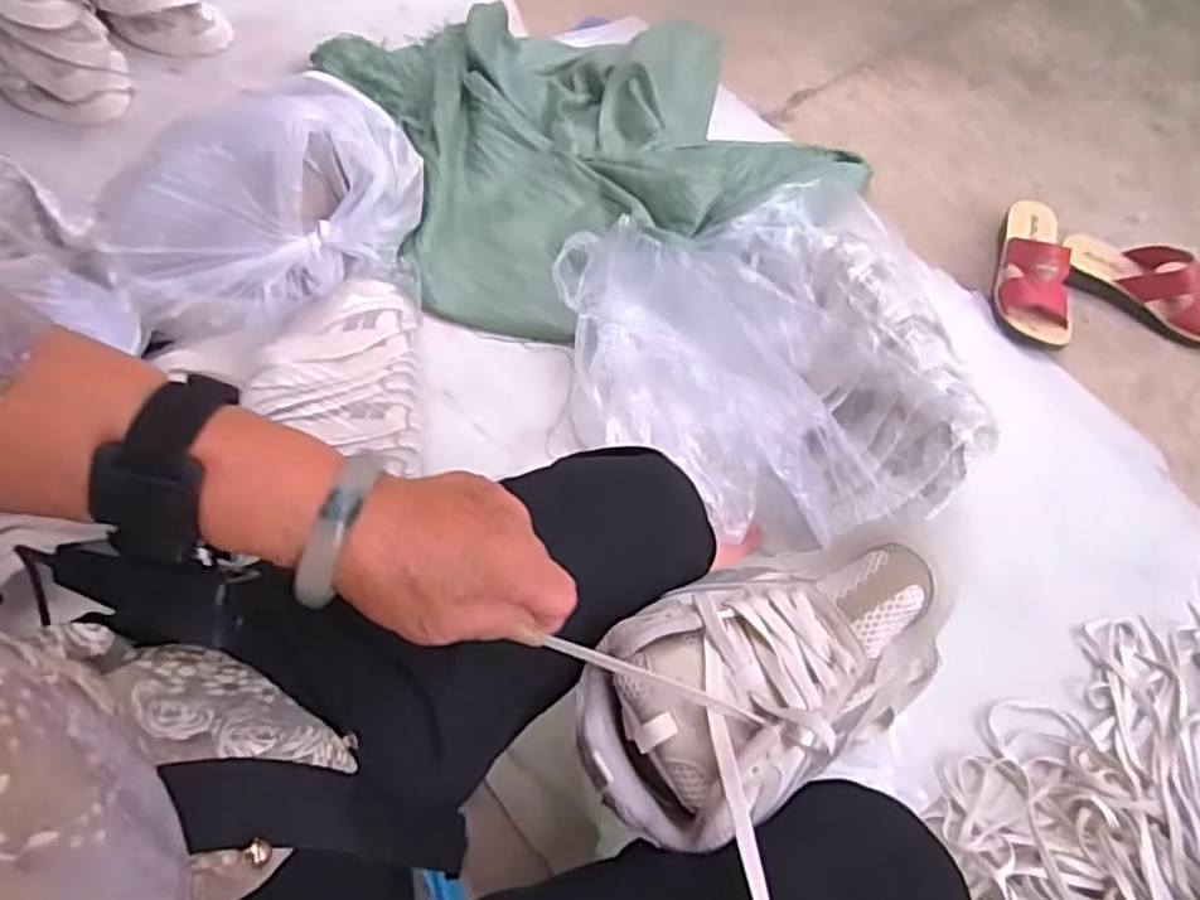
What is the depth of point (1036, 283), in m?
0.950
